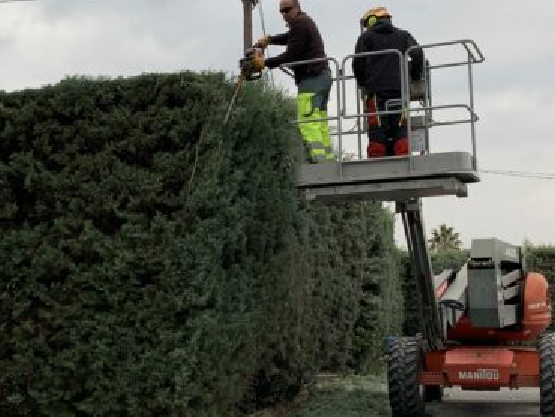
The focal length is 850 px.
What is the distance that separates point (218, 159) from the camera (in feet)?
22.7

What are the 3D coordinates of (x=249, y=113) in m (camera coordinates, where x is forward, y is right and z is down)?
(7.56, -0.25, -0.85)

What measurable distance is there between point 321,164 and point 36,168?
262 centimetres

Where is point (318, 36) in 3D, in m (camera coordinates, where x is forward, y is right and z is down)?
(8.49, 0.41, -1.72)

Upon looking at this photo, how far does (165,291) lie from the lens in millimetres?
6755

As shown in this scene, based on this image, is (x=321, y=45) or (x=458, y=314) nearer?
(x=321, y=45)

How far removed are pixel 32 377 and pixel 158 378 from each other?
1.17m

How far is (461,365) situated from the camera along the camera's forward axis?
34.5 feet

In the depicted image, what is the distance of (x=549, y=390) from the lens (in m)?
10.1

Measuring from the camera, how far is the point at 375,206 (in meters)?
16.1

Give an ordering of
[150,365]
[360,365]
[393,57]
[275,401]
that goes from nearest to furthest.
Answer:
[150,365] → [393,57] → [275,401] → [360,365]

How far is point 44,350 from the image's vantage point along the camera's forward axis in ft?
23.0

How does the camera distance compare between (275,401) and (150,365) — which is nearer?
(150,365)

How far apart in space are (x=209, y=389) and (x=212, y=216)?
1.41m

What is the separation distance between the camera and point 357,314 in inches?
555

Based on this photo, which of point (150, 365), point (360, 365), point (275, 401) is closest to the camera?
point (150, 365)

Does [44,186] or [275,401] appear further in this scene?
[275,401]

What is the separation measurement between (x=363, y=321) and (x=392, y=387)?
478 centimetres

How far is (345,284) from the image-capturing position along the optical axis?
42.8 ft

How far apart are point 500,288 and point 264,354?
3.32 m

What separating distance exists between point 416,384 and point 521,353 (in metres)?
1.38

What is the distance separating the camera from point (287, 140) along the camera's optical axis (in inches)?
344

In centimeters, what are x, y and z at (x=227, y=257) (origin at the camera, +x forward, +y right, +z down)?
(739, -44, 42)
